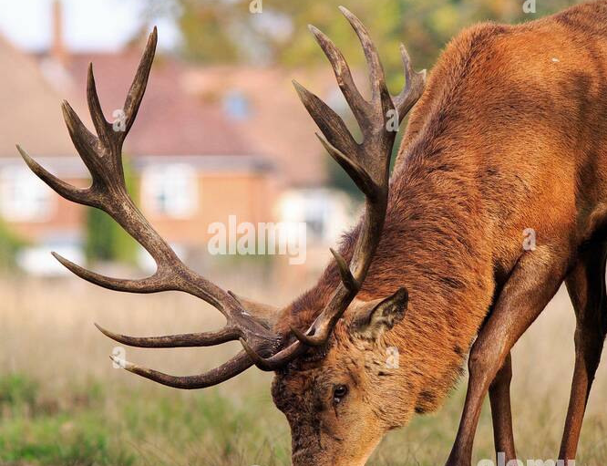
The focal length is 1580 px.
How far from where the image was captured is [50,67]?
6347 centimetres

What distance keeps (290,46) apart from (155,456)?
14242mm

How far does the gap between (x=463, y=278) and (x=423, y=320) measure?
0.32m

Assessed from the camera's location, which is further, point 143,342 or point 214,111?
point 214,111

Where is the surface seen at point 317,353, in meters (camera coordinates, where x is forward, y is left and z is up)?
(8.03, -0.07, -0.61)

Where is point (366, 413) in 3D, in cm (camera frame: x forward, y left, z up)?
(815, -33, -93)

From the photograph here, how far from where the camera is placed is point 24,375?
14.8 meters

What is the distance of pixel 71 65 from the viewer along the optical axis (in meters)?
66.4

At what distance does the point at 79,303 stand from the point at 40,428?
7.02 meters

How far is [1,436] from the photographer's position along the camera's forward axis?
1268 cm

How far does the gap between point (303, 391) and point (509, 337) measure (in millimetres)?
1206

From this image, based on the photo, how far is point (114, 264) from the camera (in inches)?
1607

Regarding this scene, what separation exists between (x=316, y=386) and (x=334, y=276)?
66 cm

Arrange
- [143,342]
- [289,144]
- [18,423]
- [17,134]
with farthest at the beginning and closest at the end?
[289,144] > [17,134] > [18,423] > [143,342]

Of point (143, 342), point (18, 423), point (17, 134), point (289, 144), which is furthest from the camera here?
point (289, 144)

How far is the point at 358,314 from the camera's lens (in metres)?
8.14

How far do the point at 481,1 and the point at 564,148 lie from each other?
13.8 m

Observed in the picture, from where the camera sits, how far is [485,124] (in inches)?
341

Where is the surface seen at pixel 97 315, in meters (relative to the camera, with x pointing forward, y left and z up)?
(18.34, 2.39, -0.97)

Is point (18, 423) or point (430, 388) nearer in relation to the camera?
point (430, 388)

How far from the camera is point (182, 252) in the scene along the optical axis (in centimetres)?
5169

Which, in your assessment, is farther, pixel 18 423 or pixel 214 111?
pixel 214 111

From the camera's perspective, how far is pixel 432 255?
8.38 meters
